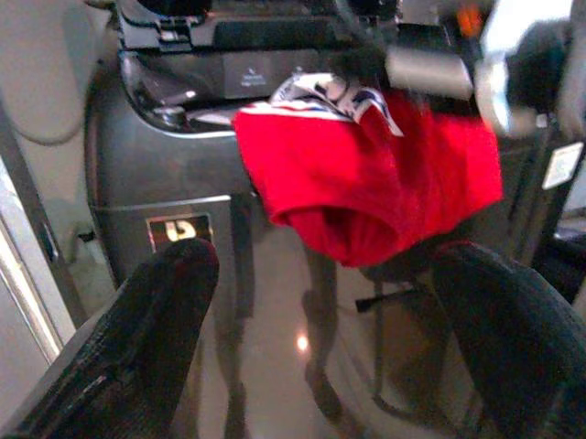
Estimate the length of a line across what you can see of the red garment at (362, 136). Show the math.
Actual span ≈ 16.3 cm
Endpoints: (333, 74), (414, 244)
Span in the image = sqrt((414 - 333)^2 + (244 - 74)^2) = 188 px
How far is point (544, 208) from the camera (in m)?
0.51
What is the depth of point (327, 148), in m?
0.30
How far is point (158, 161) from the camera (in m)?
0.30
